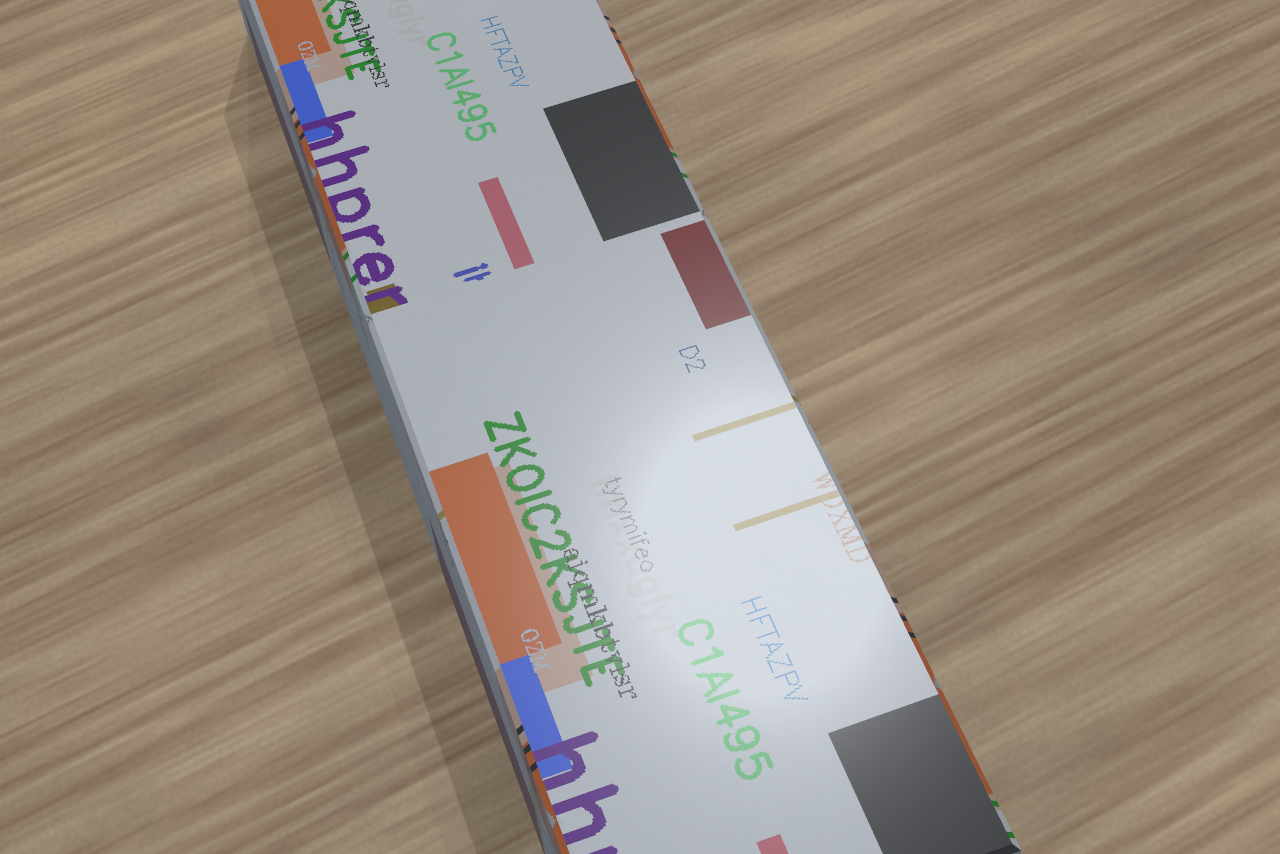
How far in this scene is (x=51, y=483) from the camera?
12.81 inches

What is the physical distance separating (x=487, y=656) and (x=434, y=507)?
21mm

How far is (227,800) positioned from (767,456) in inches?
3.39

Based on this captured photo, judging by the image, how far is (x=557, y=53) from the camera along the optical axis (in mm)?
320

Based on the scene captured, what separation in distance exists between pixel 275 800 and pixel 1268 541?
141mm

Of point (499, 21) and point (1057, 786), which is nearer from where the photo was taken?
point (1057, 786)

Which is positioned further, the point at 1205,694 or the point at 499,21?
the point at 499,21

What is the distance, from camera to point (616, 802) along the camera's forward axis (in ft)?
0.832

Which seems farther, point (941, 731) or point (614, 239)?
point (614, 239)

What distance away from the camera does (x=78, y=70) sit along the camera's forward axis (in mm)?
372

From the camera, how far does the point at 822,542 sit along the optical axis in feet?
0.891

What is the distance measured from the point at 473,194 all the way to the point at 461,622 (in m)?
0.059

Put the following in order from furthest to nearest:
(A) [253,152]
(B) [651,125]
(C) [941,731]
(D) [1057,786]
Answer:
(A) [253,152], (B) [651,125], (D) [1057,786], (C) [941,731]

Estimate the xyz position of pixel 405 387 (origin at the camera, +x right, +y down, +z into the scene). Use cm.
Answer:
(-3.0, -0.5, 28.8)

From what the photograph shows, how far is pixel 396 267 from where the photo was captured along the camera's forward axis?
0.981ft

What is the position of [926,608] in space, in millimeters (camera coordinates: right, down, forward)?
(39, 25, 306)

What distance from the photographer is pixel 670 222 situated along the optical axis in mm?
301

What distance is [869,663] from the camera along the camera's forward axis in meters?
0.262

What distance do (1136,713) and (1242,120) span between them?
0.354 ft

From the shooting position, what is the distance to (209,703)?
0.304 m

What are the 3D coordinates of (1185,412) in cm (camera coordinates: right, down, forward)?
(7.9, -0.2, 32.2)

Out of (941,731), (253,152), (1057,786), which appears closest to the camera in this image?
(941,731)
